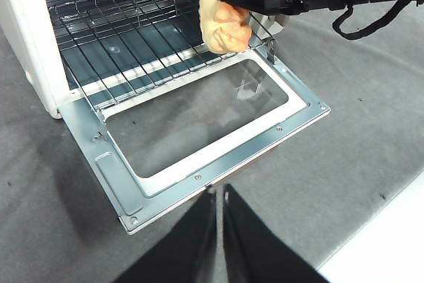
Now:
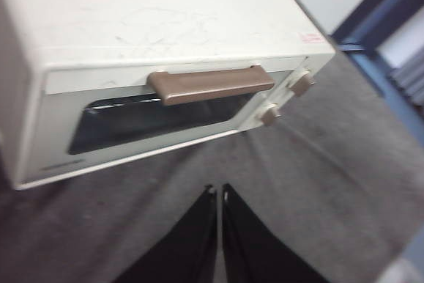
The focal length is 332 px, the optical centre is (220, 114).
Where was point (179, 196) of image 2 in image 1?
[209, 105]
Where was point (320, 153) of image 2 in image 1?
[362, 44]
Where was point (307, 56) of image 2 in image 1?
out of view
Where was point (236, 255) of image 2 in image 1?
on the gripper
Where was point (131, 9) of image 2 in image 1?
out of view
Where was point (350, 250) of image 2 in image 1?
[406, 130]
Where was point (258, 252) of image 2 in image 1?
on the gripper
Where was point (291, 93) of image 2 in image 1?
out of view
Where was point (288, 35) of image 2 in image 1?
out of view
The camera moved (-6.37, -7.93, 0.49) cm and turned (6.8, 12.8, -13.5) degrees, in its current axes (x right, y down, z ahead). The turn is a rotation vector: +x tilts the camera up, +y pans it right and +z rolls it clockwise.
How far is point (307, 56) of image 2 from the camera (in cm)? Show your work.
Match in image 1: out of view, so can't triangulate
Estimated depth ≈ 39.8 cm
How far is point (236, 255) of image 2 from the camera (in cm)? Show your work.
Match in image 1: it moves with the camera, so can't triangulate
Estimated depth ≈ 8.1 cm
